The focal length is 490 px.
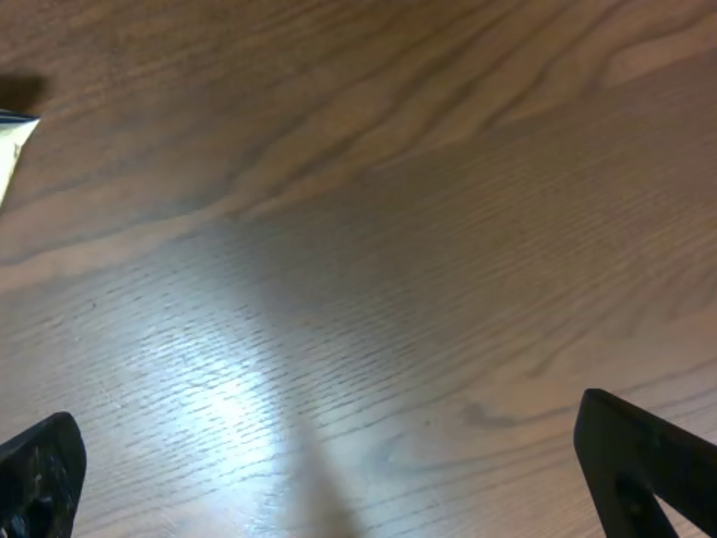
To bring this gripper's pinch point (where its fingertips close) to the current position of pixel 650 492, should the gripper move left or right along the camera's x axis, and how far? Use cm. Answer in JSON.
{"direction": "right", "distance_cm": 5.7}

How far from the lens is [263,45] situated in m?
0.237

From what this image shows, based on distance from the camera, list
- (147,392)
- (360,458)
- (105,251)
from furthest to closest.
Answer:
(360,458) > (147,392) > (105,251)

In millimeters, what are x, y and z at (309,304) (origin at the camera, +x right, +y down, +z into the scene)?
(-30, 21, 289)

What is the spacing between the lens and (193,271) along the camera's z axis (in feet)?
0.866

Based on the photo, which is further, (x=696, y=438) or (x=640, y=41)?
(x=640, y=41)

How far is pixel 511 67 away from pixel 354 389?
21.3 cm

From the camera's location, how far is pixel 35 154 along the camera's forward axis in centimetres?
22.4

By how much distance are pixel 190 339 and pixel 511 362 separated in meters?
0.215

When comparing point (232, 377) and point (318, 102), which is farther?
point (232, 377)

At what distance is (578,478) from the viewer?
1.311 feet

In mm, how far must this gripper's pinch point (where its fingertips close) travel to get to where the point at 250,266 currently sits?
189

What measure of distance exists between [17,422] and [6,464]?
0.821 ft

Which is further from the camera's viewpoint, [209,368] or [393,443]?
[393,443]

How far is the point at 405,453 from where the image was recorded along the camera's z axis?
0.346 metres

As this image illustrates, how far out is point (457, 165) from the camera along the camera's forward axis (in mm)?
286

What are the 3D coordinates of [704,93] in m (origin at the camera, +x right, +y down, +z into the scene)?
(0.211, -0.108, 0.314)

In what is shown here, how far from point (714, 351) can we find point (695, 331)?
3.0 cm

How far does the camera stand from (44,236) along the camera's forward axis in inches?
9.33

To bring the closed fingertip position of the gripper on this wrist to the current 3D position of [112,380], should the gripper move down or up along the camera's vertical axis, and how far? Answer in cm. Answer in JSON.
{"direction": "down", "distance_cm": 3.1}

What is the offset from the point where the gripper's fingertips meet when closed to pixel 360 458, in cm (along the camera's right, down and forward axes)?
(1.0, 9.6, 24.2)

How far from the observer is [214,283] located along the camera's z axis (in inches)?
10.61

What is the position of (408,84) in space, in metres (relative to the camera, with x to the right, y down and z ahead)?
(0.026, -0.099, 0.263)

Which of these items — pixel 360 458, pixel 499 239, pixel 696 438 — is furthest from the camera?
pixel 360 458

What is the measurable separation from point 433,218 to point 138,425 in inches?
8.60

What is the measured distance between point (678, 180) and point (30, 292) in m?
0.398

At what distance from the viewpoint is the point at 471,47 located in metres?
0.266
